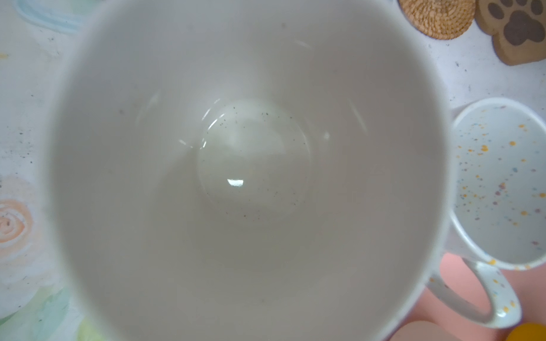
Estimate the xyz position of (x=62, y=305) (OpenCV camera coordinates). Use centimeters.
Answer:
(-16.5, 9.9, 15.2)

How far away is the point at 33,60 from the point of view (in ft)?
0.530

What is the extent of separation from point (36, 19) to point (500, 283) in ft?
1.276

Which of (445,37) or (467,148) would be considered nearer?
(467,148)

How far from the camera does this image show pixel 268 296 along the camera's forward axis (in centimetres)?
7.6

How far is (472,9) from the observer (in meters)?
0.253

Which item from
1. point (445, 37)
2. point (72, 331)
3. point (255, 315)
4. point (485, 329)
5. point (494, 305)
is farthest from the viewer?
point (445, 37)

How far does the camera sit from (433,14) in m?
0.240

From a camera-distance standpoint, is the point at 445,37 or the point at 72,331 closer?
the point at 72,331

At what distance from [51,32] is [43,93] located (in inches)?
2.10

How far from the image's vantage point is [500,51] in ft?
0.837

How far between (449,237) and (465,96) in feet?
0.710

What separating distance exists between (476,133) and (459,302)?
0.109 m

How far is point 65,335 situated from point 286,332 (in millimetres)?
201

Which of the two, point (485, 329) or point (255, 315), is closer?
point (255, 315)

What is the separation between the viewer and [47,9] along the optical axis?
0.548ft

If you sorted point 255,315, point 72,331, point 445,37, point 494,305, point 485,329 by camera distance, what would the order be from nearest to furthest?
point 255,315 < point 494,305 < point 72,331 < point 485,329 < point 445,37

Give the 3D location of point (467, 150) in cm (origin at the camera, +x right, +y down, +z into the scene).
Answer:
(15.1, -1.5, 16.3)

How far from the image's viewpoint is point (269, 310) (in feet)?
0.233

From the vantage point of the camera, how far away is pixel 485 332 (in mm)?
213

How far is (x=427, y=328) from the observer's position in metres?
0.187

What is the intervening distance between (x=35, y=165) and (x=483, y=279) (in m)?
0.325

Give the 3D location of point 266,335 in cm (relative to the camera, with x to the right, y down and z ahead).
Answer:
(-0.3, 6.0, 7.9)
